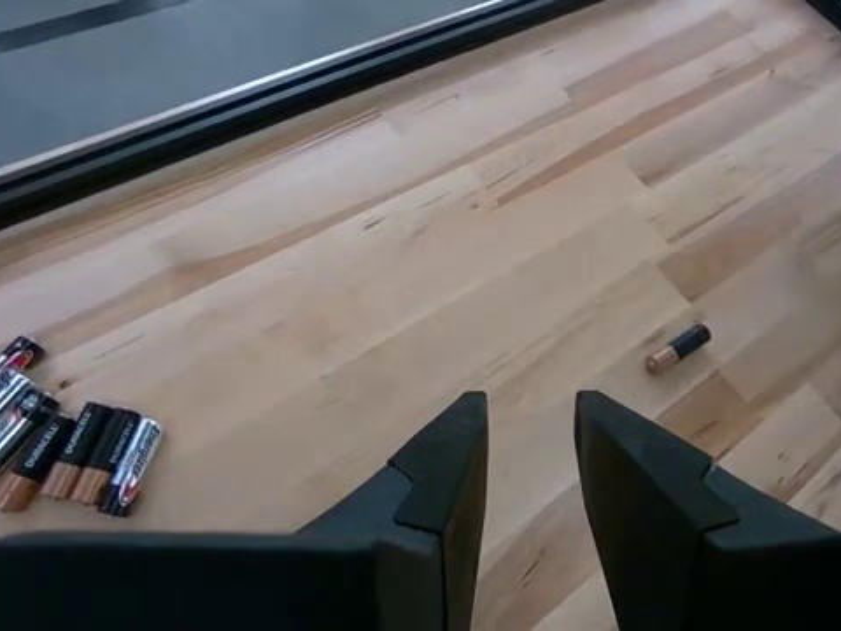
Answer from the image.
Moving straight along its axis, the tool tip reaches the level of the dark battery at pixel [95, 412] after 15.8 centimeters.
Lining my fingers up with the dark battery at pixel [95, 412] takes a sideways move of 21.2 centimeters to the left.
